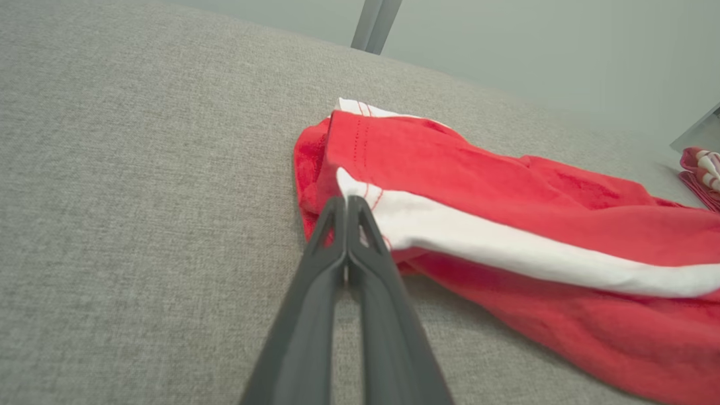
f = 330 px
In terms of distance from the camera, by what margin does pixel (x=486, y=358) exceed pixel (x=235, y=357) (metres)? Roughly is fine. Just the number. 0.03
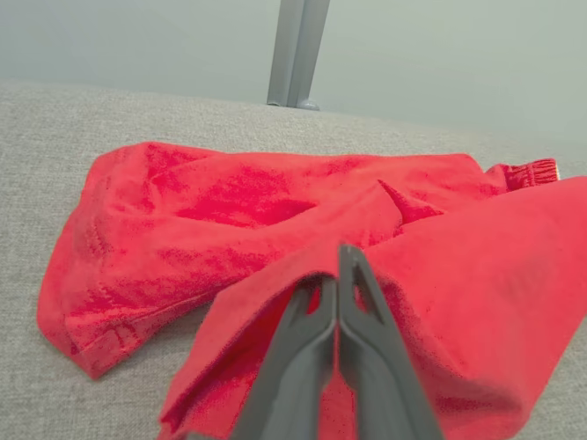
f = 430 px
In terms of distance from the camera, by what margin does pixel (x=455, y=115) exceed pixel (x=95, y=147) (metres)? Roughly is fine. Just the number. 0.52
